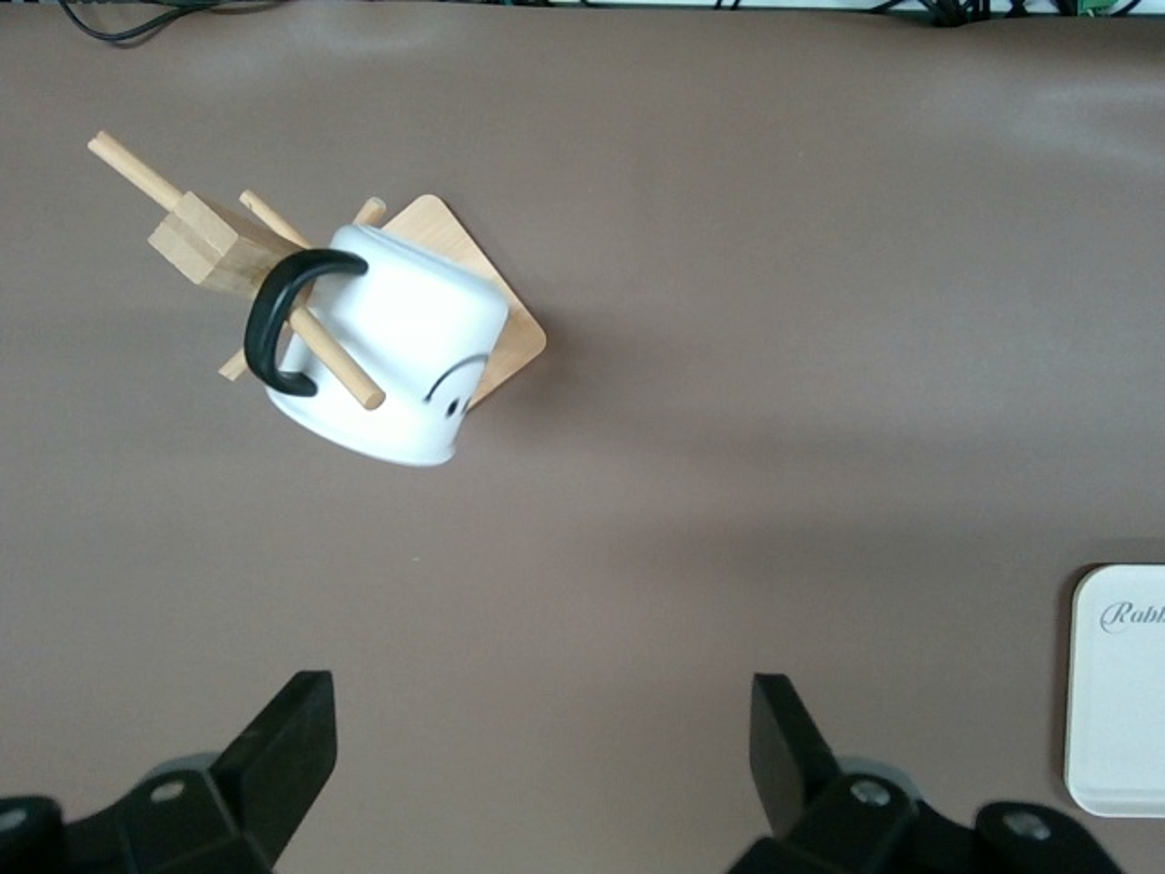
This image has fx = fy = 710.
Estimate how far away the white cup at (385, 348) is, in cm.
32.3
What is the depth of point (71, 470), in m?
0.611
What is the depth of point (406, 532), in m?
0.610
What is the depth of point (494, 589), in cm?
61.2
